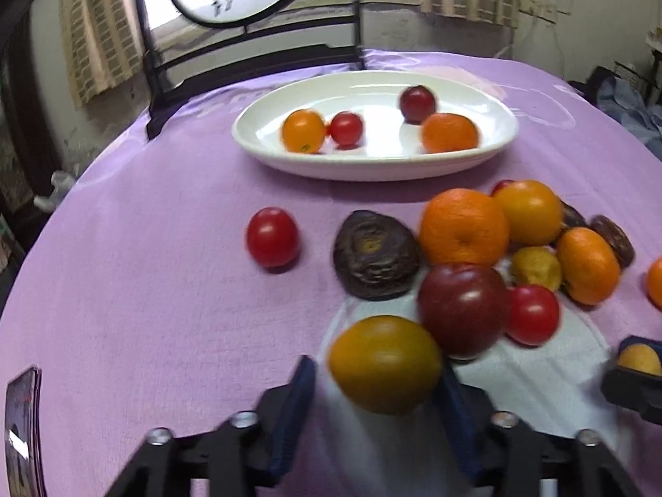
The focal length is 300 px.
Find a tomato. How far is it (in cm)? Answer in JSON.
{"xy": [271, 232], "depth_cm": 14.4}
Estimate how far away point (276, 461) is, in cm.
6.4
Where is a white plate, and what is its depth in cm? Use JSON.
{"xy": [384, 144], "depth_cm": 22.8}
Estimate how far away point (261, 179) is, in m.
0.213
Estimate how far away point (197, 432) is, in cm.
10.7
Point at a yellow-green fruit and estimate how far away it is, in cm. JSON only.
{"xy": [384, 360], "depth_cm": 9.5}
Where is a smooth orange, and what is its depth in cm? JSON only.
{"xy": [465, 227], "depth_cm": 12.7}
